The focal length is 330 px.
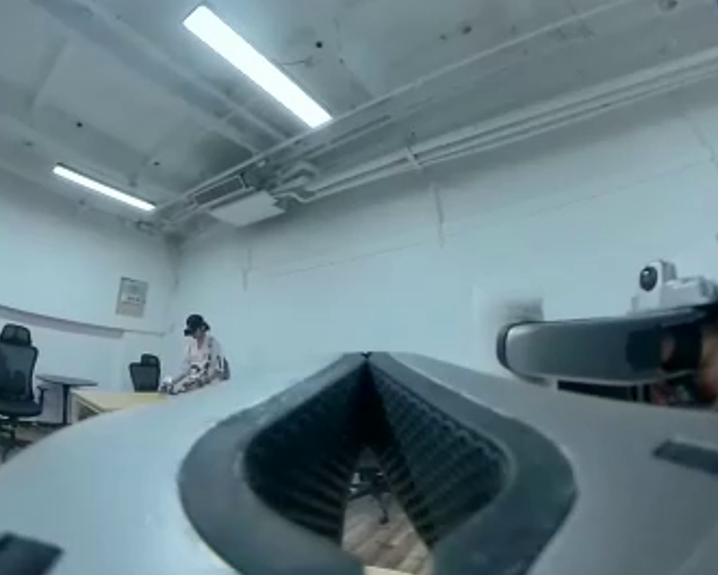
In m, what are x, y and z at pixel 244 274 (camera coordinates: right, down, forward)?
(-1.573, -0.137, 4.422)

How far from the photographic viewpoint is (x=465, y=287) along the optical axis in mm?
3028

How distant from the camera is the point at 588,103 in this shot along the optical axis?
2.029m

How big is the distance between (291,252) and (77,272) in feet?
10.548

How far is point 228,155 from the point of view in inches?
149.40

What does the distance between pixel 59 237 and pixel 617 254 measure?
6.557 meters

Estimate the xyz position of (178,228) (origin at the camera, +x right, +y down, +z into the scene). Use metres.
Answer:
(-3.092, -0.877, 5.168)

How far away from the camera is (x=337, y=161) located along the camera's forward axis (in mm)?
3782

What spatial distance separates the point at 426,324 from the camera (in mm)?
3176

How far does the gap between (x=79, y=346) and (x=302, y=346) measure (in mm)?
3300

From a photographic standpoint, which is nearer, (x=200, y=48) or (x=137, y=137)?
(x=200, y=48)

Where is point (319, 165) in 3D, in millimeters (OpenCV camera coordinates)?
(-501, -1509, 3894)

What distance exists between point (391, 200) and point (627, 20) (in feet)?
10.323

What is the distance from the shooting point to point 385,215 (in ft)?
11.454

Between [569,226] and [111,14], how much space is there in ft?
14.017

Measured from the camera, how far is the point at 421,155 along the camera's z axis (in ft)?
9.134

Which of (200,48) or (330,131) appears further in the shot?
(330,131)

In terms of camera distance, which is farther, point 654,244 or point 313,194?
point 313,194

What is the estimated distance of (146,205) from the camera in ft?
11.592

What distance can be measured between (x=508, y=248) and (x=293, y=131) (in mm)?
2666

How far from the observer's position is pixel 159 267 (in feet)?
16.633
